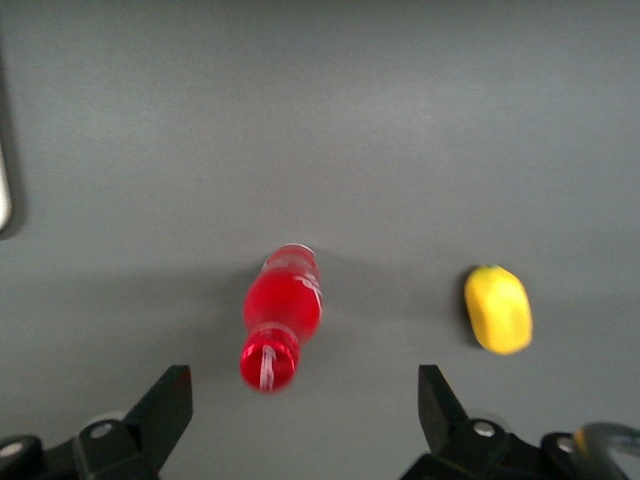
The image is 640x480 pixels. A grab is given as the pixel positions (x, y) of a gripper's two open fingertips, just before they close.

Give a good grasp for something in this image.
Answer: [[239, 307], [317, 365]]

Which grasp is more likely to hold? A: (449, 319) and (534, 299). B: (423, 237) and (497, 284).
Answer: A

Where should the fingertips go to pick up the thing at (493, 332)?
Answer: [[446, 314], [535, 302]]

